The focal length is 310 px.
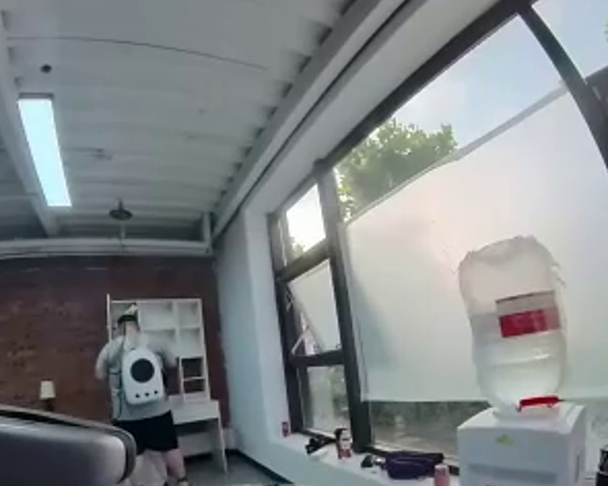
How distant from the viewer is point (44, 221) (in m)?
2.696

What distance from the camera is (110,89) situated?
6.288ft

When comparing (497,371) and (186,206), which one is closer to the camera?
(497,371)

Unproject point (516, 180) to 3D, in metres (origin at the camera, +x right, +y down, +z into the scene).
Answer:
(0.962, -0.332, 1.357)

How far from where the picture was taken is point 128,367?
6.432 ft

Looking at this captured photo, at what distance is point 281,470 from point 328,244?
190.7cm

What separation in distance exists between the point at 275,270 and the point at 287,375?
1.038 m

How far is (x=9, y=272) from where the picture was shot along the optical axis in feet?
8.567

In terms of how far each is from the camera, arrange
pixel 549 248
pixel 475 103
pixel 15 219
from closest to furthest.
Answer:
pixel 549 248
pixel 475 103
pixel 15 219

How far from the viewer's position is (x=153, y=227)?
3.600 meters

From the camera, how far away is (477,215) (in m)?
1.520

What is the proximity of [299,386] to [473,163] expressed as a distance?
2.231 meters

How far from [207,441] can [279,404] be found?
1.157 m

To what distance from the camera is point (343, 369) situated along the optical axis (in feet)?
7.348

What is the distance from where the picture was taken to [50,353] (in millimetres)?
2538

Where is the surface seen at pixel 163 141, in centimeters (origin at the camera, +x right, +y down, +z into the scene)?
(-111.5, -88.1, 249.0)

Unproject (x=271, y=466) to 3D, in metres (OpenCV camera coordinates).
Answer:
(-0.268, 1.946, 2.263)

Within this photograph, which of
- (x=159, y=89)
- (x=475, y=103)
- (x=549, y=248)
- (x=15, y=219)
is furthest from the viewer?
(x=15, y=219)

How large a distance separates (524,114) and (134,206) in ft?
10.964

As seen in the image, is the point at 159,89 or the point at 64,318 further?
the point at 64,318

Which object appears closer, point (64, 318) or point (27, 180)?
point (27, 180)

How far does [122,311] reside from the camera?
2.942 meters

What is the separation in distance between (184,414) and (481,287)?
2.806 m
